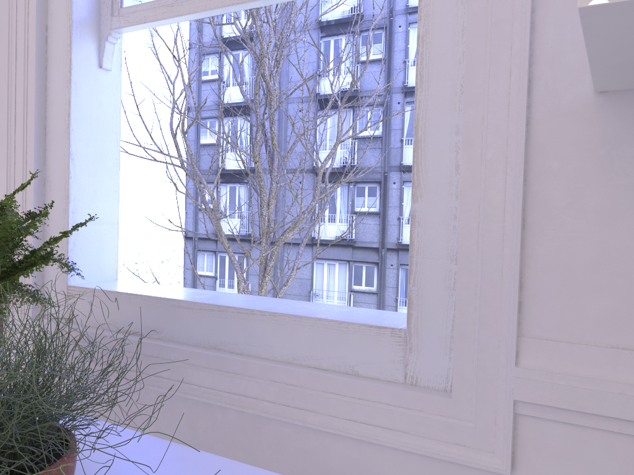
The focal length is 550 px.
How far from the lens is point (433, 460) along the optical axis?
1.02 m

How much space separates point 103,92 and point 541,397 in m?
1.44

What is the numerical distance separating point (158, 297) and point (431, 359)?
718 mm

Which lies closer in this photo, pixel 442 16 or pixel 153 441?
pixel 153 441

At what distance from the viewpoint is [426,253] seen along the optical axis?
1060 mm

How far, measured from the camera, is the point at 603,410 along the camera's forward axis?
863mm

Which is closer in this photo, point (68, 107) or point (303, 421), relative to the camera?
point (303, 421)

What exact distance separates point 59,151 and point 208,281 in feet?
13.4

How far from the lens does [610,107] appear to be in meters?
0.87

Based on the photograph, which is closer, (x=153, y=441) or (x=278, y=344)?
(x=153, y=441)

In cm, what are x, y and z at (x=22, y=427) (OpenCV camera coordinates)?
(-35, 23, 66)

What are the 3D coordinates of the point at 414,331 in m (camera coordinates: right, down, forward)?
(0.19, 0.18, 1.07)

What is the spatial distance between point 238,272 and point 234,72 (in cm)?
127

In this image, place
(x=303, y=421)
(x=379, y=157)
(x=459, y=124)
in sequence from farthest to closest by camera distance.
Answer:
(x=379, y=157) → (x=303, y=421) → (x=459, y=124)

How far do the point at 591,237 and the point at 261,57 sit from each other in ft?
7.29

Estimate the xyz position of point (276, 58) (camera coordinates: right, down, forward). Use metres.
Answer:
(-0.22, -0.98, 3.01)

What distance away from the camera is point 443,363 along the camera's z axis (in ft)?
3.43

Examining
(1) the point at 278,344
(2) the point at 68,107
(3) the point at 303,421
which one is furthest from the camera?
(2) the point at 68,107

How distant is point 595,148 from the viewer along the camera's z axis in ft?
2.90

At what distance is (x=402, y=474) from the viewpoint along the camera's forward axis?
3.45 ft

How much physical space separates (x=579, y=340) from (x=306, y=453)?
1.94 feet

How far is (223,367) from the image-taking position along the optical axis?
1259mm

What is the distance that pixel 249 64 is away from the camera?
529 cm
